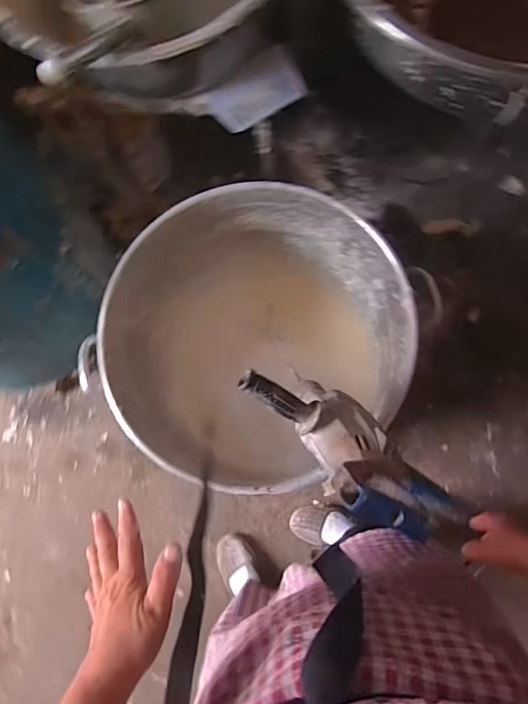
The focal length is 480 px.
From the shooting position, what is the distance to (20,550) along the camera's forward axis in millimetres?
1260

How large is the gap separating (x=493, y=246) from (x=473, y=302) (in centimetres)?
19.2

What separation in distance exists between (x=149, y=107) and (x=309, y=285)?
0.512 metres

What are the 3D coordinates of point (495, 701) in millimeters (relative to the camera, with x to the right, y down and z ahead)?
(147, 222, 303)

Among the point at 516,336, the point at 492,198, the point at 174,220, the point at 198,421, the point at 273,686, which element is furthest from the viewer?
the point at 492,198

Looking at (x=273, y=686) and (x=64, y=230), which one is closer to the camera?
(x=273, y=686)

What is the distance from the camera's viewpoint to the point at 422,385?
4.010 ft

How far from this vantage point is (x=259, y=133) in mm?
974

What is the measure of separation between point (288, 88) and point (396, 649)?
0.856 meters

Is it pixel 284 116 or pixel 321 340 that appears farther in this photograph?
pixel 284 116

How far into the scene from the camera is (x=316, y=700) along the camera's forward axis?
0.979 feet

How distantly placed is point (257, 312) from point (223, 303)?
8.9 cm

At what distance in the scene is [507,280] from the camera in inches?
51.53

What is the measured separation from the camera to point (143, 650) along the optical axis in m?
0.364

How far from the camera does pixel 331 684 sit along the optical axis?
0.999 ft

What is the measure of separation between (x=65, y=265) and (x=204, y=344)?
0.356 meters

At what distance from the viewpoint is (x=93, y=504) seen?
49.47 inches

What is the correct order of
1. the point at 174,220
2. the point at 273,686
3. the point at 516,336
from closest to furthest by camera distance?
the point at 273,686 → the point at 174,220 → the point at 516,336

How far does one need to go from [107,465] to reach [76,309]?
0.433 m

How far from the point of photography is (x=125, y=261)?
2.682 feet

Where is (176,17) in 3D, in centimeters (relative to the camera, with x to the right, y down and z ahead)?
(-13.9, -52.9, 75.3)

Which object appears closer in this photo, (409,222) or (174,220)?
(174,220)

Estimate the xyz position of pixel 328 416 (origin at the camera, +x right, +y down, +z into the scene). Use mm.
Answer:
(88, 87, 648)
